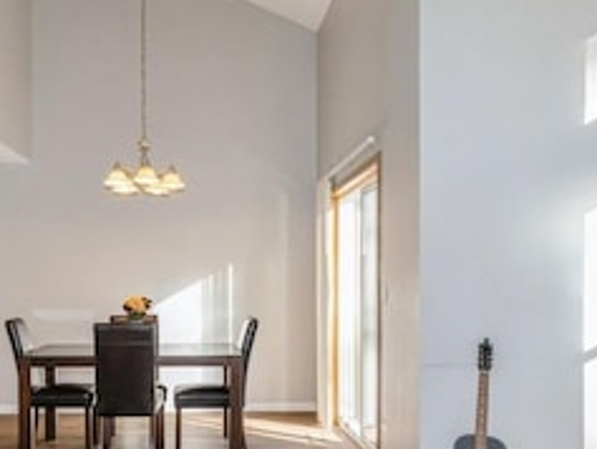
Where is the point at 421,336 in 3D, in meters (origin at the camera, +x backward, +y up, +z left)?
(-4.28, -0.57, -0.60)

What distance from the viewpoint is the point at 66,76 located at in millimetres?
7965

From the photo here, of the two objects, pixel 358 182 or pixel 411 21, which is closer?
pixel 411 21

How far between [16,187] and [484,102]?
4967 millimetres

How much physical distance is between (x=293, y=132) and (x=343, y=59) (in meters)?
1.55

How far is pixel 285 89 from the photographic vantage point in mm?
8154

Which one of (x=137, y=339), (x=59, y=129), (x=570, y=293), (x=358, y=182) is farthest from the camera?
(x=59, y=129)

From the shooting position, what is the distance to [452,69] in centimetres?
440

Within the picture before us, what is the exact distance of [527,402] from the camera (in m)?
4.29

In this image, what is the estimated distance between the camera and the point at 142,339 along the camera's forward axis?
546cm

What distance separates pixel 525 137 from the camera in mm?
4408

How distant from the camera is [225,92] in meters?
8.10

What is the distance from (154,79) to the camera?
8040 millimetres

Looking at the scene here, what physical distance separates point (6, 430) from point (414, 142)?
176 inches

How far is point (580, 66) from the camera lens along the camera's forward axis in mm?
4486

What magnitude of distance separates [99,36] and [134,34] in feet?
1.09

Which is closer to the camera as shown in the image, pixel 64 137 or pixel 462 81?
pixel 462 81

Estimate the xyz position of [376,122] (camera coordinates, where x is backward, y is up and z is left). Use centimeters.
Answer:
(-544, 62, -46)

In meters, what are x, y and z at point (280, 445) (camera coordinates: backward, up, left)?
(-6.38, -1.69, 0.15)

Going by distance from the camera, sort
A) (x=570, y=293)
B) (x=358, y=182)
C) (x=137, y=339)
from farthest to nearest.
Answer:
(x=358, y=182)
(x=137, y=339)
(x=570, y=293)

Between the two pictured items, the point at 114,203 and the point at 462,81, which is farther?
the point at 114,203

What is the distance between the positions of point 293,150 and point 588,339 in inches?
168

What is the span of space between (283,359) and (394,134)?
3661 mm
